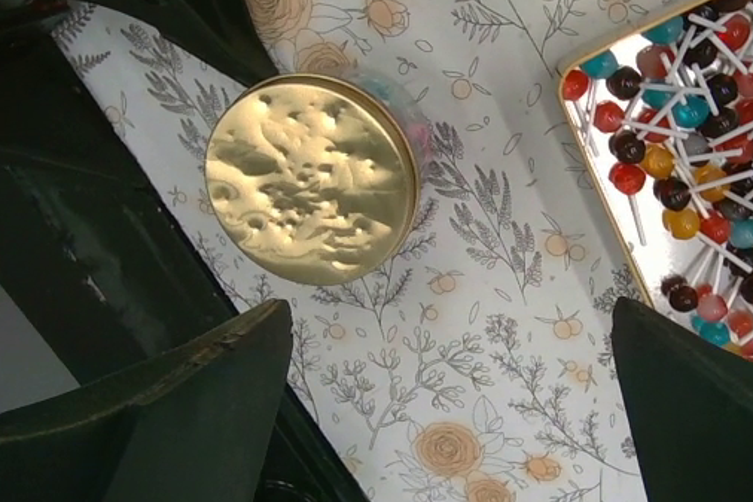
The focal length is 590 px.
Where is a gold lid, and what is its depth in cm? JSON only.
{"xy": [310, 163], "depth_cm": 22.0}
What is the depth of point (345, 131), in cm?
21.5
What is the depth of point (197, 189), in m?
0.304
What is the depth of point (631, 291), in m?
0.297
